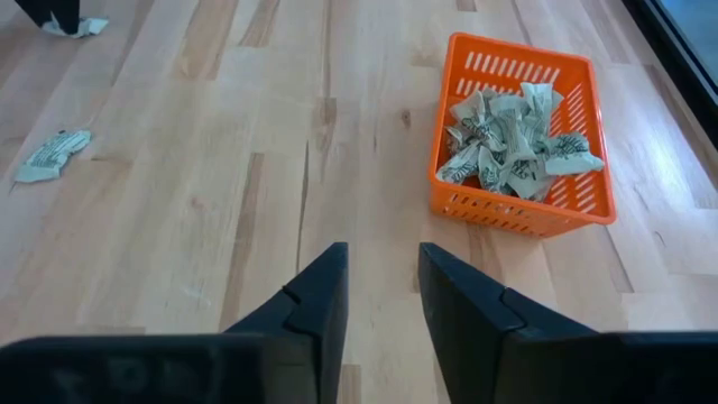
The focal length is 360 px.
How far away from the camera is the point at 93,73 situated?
324 mm

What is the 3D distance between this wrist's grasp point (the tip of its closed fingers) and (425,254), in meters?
0.01

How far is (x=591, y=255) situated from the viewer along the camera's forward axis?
261 mm

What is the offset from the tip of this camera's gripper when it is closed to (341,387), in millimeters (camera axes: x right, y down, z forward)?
(-19, 89, 100)

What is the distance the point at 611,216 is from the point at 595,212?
13mm

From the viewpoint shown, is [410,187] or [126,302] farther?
[410,187]

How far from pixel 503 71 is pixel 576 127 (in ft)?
0.24

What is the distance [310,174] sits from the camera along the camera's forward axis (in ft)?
0.93

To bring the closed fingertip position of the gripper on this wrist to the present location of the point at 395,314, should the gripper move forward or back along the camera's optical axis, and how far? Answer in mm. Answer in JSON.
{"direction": "forward", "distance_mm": 123}

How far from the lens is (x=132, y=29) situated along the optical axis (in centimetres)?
35.8

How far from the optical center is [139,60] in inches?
13.23

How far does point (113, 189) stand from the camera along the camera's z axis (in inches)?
10.48

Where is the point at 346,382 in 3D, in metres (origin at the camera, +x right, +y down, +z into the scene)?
(-0.006, 0.105, 0.211)

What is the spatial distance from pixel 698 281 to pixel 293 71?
0.36m

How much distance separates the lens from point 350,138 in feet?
0.99

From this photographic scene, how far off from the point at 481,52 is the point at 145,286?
0.30 meters

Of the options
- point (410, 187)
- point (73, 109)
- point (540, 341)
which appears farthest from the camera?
point (73, 109)

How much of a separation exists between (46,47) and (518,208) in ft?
1.41

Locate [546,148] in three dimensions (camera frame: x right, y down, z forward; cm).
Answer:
(13.9, -3.8, 26.6)

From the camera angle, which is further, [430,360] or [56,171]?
[56,171]

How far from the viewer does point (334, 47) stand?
1.184 ft

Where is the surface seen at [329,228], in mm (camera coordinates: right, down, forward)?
(-20, 20, 261)

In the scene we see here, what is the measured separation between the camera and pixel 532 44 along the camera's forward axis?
0.38 metres

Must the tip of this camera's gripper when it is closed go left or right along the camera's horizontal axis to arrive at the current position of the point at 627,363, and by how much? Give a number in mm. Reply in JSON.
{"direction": "right", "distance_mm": 17}

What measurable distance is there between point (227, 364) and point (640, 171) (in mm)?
367

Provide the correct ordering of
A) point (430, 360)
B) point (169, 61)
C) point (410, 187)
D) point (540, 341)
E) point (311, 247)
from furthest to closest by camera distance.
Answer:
point (169, 61) > point (410, 187) > point (311, 247) > point (430, 360) > point (540, 341)

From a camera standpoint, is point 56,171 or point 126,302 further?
point 56,171
